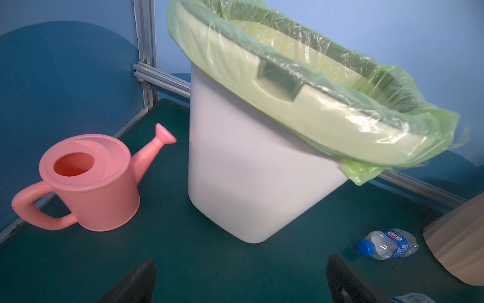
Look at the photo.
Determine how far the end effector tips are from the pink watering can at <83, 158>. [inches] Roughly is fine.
about 10 inches

